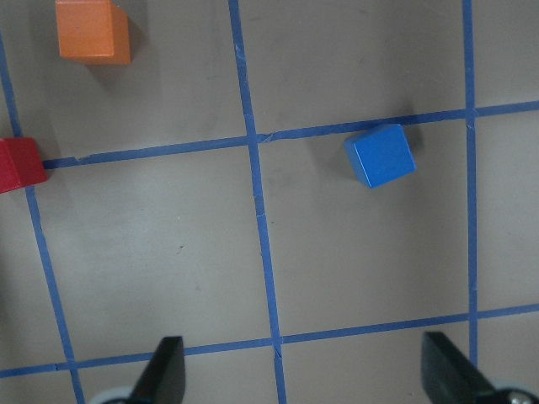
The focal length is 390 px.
Question: Which way should the gripper drift, right or left, to steer clear of the blue block at pixel (381, 156)?
Answer: left

Question: If the arms must not cross, with one working from the image's left and the other from its right, which object goes to the right arm, the red block at pixel (21, 166) or the blue block at pixel (381, 156)?
Answer: the blue block

